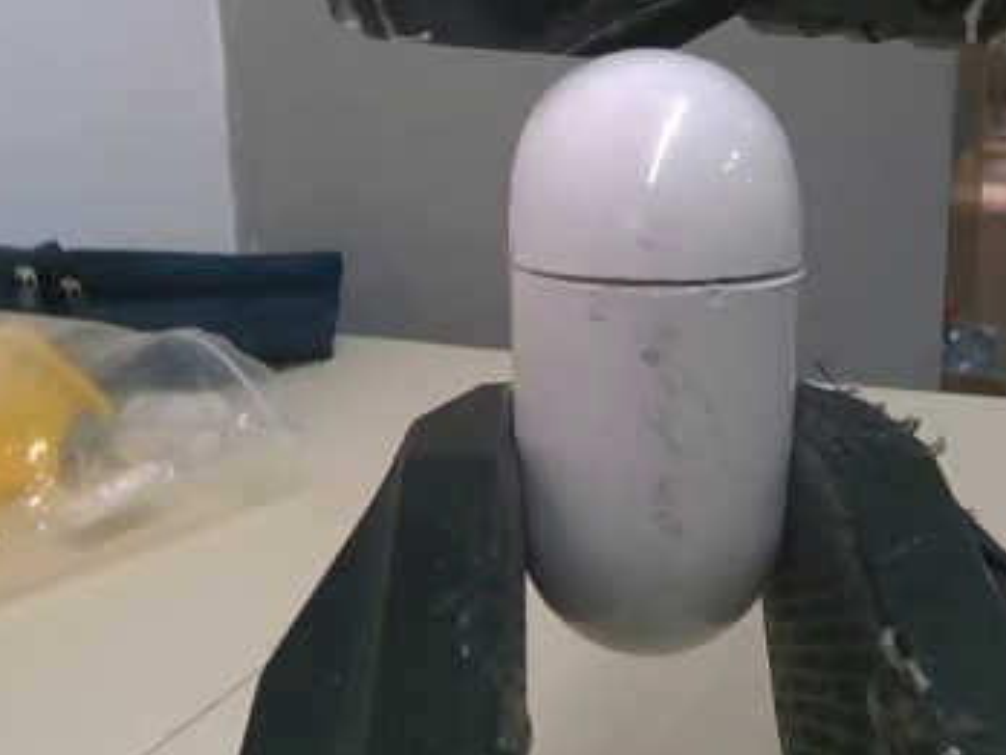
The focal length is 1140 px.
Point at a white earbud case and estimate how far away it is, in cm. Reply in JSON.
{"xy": [657, 354], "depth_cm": 7.5}
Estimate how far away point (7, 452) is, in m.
0.465
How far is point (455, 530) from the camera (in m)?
0.072
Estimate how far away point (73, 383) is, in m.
0.481
